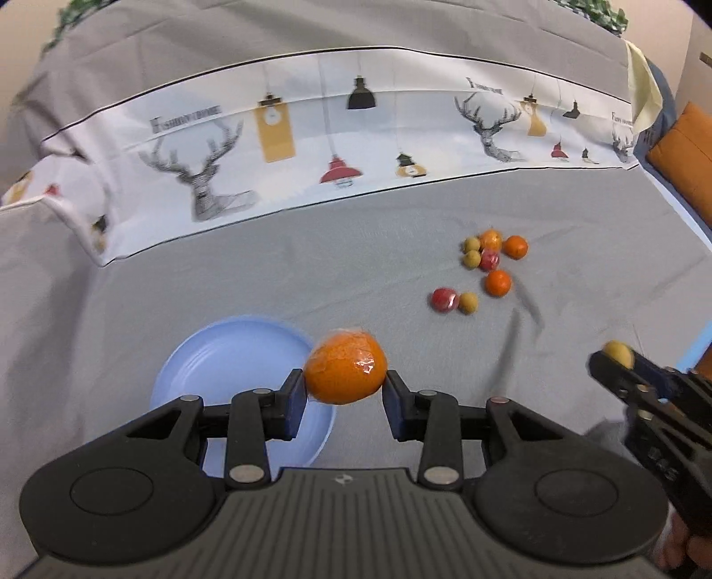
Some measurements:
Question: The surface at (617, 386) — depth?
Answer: That's 14.5 cm.

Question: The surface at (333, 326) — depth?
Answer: That's 40.0 cm.

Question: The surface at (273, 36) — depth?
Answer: That's 42.7 cm.

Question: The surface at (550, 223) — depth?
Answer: That's 52.2 cm.

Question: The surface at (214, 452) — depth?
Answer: That's 28.2 cm.

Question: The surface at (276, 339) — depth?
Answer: That's 36.8 cm.

